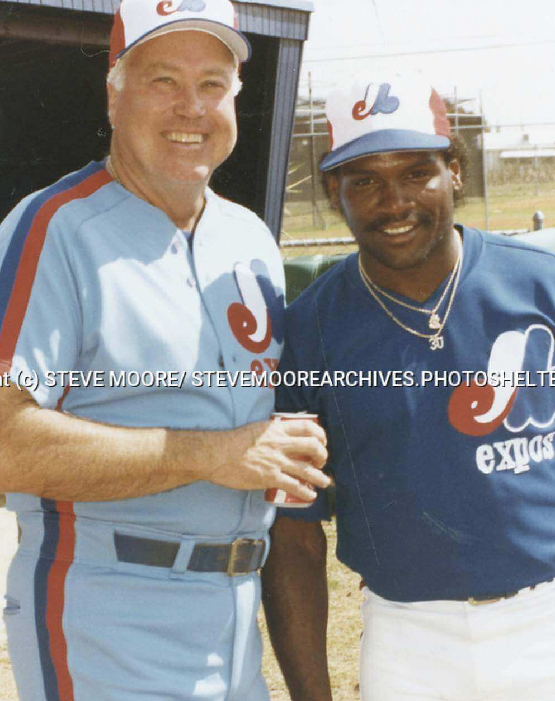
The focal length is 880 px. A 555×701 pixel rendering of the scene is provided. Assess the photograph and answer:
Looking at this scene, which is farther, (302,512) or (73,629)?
(302,512)

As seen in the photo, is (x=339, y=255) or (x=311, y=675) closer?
(x=311, y=675)

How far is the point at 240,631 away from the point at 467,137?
2704cm

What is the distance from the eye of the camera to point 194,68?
2.25 m

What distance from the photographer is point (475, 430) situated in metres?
2.03

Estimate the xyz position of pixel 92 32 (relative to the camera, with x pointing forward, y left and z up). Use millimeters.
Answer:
(4995, 1052, 1804)

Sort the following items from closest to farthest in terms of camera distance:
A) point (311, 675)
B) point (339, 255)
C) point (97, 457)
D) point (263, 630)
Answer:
1. point (97, 457)
2. point (311, 675)
3. point (263, 630)
4. point (339, 255)

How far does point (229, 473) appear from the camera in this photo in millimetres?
1969

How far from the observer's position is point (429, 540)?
2.06 meters

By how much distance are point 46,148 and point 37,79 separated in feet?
1.73

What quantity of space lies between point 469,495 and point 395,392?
0.95 ft

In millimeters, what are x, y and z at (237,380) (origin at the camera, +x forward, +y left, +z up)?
(2131, 97, -72)

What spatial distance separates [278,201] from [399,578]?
170 inches

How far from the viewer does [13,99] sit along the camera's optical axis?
5.99 metres

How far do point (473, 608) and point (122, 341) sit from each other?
0.99 meters

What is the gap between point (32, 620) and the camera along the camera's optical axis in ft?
6.40

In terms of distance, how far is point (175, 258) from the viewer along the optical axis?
2148 mm

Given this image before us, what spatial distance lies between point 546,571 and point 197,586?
80cm

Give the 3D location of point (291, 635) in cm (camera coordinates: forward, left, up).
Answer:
(233, -4, -75)

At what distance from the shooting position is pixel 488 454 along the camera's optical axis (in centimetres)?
202

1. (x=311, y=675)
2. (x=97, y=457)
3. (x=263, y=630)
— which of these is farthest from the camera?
(x=263, y=630)

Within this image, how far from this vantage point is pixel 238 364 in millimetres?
2152

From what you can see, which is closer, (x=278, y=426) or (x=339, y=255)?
(x=278, y=426)
